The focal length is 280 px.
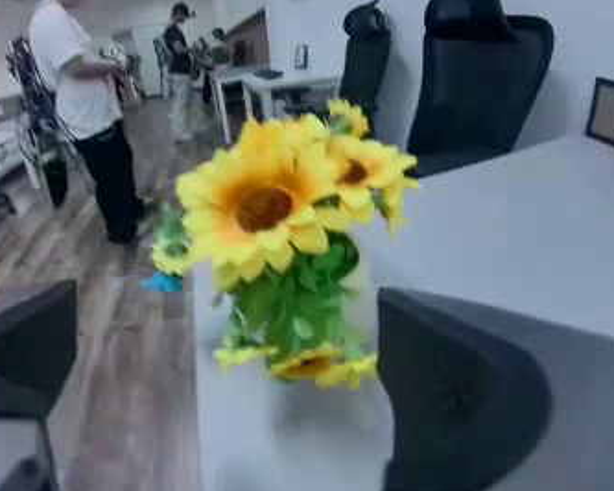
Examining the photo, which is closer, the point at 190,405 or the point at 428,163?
the point at 428,163

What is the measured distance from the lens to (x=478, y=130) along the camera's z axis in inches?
29.98

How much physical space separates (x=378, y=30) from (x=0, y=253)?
270.7 cm

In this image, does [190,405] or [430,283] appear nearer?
[430,283]

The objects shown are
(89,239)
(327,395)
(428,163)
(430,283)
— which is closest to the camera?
(327,395)

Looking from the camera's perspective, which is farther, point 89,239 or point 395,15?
point 89,239

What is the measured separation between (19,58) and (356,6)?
5.920 ft

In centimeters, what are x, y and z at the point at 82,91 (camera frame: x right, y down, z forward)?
(-96.9, -62.4, 82.3)

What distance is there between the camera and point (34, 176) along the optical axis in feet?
6.37

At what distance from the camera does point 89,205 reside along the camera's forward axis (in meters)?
1.78

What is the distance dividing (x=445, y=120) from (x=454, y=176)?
0.55m

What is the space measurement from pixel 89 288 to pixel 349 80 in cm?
177.8

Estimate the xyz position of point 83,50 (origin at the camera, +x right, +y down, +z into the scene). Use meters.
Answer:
(-0.912, -0.768, 0.717)

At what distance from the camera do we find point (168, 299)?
1229 millimetres

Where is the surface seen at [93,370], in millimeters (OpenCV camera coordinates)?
(-785, 553, 912)

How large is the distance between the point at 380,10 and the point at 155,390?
191.8 cm

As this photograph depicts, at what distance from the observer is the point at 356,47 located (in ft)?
4.05

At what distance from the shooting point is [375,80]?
3.598ft

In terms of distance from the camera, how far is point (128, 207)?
4.639 ft

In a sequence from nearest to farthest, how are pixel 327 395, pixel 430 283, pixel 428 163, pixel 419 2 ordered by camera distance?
pixel 327 395
pixel 430 283
pixel 428 163
pixel 419 2

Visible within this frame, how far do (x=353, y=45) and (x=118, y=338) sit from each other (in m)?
1.83

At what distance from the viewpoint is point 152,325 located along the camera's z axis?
3.654ft

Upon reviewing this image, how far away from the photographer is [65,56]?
669mm
